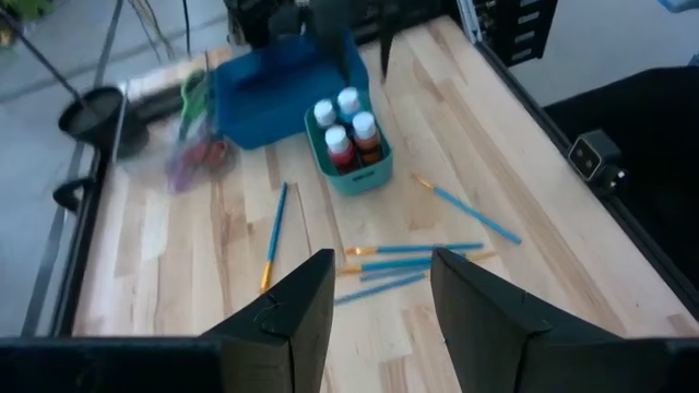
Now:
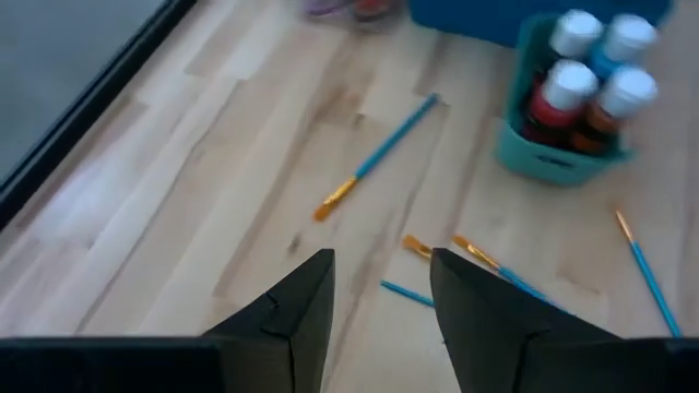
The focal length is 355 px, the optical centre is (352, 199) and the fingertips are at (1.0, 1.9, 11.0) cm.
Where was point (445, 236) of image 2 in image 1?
[340, 255]
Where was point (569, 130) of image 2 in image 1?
[356, 157]
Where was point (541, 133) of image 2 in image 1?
[346, 168]
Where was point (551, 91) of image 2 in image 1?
[330, 147]
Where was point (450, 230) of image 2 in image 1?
[342, 250]
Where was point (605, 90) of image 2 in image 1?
[354, 130]
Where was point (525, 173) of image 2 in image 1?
[358, 191]
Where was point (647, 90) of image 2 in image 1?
[371, 119]
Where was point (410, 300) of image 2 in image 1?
[351, 302]
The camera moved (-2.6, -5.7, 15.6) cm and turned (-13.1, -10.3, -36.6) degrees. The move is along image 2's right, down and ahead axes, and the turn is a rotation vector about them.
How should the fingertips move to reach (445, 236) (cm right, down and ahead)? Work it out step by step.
Match in image 1: (340, 255)
Lens distortion: small
With the camera's turn undone = (340, 255) rotated by (13.1, 10.3, 36.6) degrees = (394, 180)
Shift in y = 180 - 236 = -56 px
Pixels from centre = 180 - 199 = -19 px
Depth = (focal length · move down - pixels from centre · move ahead) / shift = (355 · (-5.7) - (-19) · 15.6) / (-56) = (-2023.5 - (-296.4)) / (-56) = -1727.1 / (-56) = 30.8 cm
Right of the camera = (x - centre x) · depth / focal length = (445 - 352) · 30.8 / 355 = 8.1 cm
Down from the camera = (y - centre y) · depth / focal length = (236 - 199) · 30.8 / 355 = 3.2 cm
From the fingertips = (right, down, depth) - fingertips = (8.1, 3.2, 30.8) - (1.0, 1.9, 11.0) = (7.1, 1.3, 19.8) cm
Between the fingers? no
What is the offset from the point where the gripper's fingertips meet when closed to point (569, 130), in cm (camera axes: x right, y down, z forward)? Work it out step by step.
Match in image 1: (356, 157)
Lens distortion: small
With the camera's turn undone = (356, 157) rotated by (13.1, 10.3, 36.6) degrees = (471, 107)
Shift in x = 471 - 569 = -98 px
Pixels from centre = 471 - 352 = 119 px
Depth = (focal length · move right - pixels from centre · move ahead) / shift = (355 · (-2.6) - 119 · 15.6) / (-98) = (-923 - 1856.4) / (-98) = -2779.4 / (-98) = 28.4 cm
Right of the camera ≈ 17.6 cm
Down from the camera ≈ -5.6 cm
From the fingertips = (right, down, depth) - fingertips = (17.6, -5.6, 28.4) - (1.0, 1.9, 11.0) = (16.6, -7.5, 17.4) cm
Between the fingers? no
